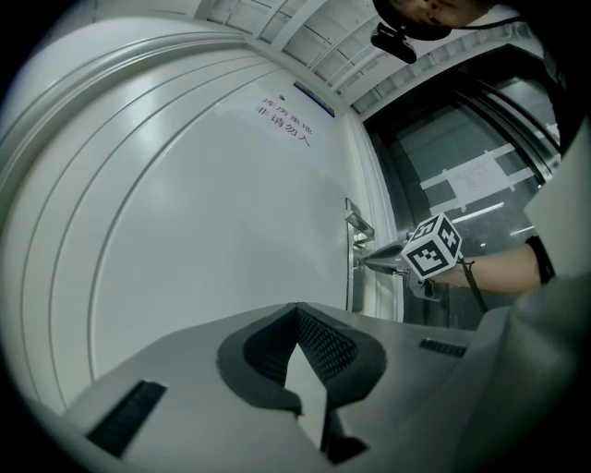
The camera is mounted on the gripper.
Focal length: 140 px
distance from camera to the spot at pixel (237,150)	9.2 inches
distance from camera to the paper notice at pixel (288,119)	14.4 inches
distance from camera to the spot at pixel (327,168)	15.8 inches
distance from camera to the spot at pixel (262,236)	8.7 inches
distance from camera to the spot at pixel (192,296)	5.6 inches
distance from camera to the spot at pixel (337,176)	16.8 inches
